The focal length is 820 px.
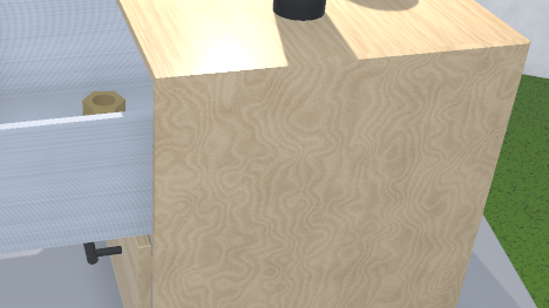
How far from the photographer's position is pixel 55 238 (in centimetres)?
65.9

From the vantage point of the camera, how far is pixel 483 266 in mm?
960

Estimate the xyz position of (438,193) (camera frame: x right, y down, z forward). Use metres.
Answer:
(0.145, 0.036, 0.754)

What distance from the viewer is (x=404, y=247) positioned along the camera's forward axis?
778 millimetres

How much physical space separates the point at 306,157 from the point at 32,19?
335 millimetres

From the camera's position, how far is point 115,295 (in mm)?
859

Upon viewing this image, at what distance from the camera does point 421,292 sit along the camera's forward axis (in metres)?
0.821

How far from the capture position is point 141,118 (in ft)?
2.052

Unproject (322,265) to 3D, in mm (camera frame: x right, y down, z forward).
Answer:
(43, 101, 756)

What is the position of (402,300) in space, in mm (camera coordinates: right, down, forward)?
(124, 143, 818)

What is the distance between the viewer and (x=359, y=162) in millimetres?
703

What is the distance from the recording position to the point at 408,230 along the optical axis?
2.517 feet

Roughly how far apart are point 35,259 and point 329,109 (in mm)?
417

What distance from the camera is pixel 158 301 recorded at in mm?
715
